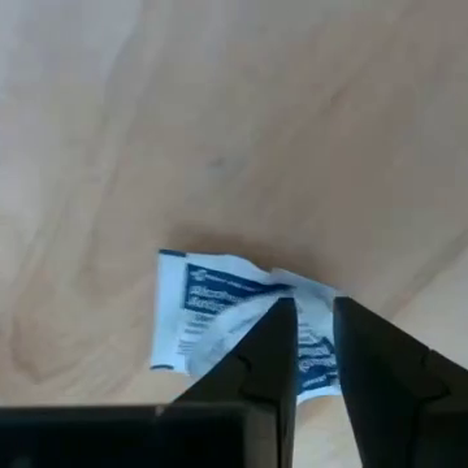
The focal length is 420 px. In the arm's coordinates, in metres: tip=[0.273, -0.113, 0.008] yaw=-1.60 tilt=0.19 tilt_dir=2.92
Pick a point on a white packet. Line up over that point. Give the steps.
White packet: at (220, 293)
Spot straight below the gripper: (308, 286)
Gap right in the image ~ -0.025 m
Gap up in the image ~ -0.001 m
Image right, in the arm's axes = (cos(yaw), sin(yaw)) = (cos(-1.60), sin(-1.60)) = (-0.029, -1.000)
Image up, in the arm's axes = (-sin(yaw), cos(yaw)) = (1.000, -0.029)
Move = gap right * image right + gap up * image up = -0.025 * (-0.029, -1.000) + (-0.001) * (1.000, -0.029) = (0.000, 0.025) m
Goal = tip + move = (0.273, -0.113) + (0.000, 0.025) = (0.273, -0.088) m
Distance to move = sqrt(0.000**2 + 0.025**2) = 0.025 m
Lined up already (within 0.02 m)? 0.025 >= 0.02, so no
